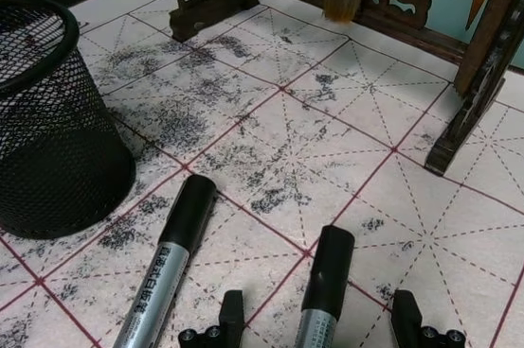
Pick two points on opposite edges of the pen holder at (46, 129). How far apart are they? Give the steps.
Actual size ≈ 12.1 cm
Edge pixels: (68, 9), (68, 235)
Apparent size = 235 - 9 = 226 px
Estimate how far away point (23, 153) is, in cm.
16.9
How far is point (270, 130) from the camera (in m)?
0.27
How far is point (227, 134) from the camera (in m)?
0.27
